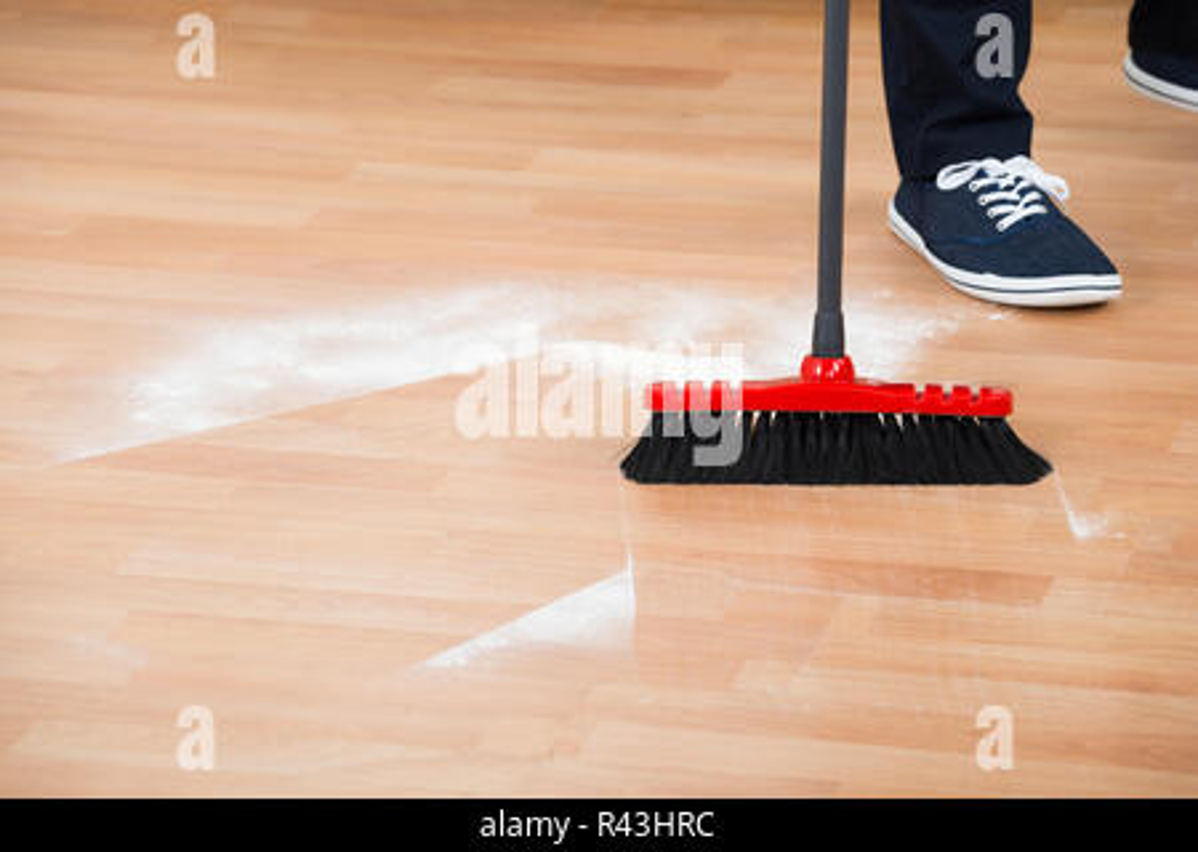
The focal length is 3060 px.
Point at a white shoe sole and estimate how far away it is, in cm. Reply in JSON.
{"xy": [1015, 286], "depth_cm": 273.0}
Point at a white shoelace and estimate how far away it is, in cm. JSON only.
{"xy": [1004, 187], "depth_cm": 283.4}
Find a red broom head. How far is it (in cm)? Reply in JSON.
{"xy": [829, 395], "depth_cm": 241.9}
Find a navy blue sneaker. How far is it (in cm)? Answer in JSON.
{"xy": [1002, 235], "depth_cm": 278.0}
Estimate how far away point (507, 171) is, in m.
3.069
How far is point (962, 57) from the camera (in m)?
2.817
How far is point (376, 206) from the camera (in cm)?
298.3
